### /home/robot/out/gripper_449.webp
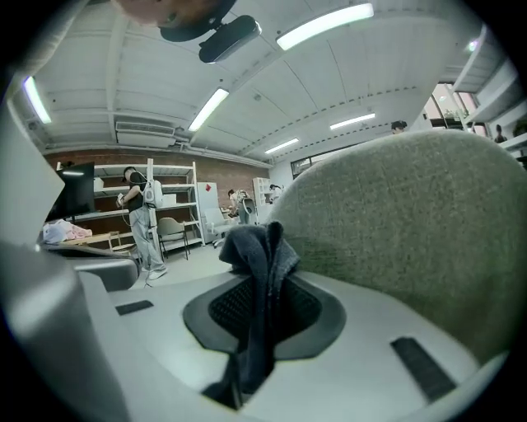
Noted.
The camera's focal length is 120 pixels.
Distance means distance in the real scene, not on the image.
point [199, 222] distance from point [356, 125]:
5.43 metres
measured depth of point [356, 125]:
3.11 metres
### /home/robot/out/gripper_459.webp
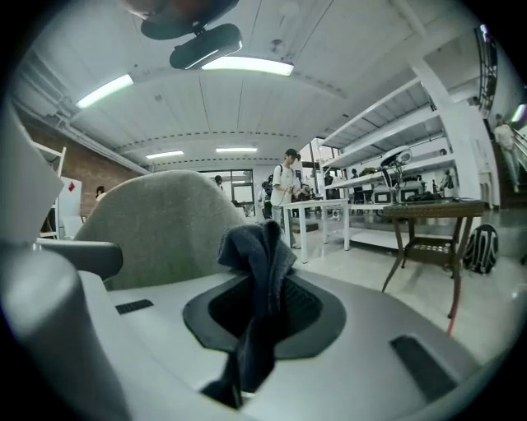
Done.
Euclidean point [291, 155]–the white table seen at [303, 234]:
1.30 metres
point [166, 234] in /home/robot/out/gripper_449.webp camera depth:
1.70 metres
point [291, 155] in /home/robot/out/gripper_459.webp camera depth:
1.98 metres
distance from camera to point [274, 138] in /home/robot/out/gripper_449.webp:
3.56 metres
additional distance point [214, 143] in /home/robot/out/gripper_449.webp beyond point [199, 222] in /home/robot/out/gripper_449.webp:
0.85 metres
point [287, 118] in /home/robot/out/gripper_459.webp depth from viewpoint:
2.67 metres
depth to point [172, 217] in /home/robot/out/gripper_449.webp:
2.69 metres
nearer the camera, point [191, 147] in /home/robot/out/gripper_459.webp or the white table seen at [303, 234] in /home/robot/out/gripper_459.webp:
the white table seen at [303, 234] in /home/robot/out/gripper_459.webp
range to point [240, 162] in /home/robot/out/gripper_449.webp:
4.66 metres
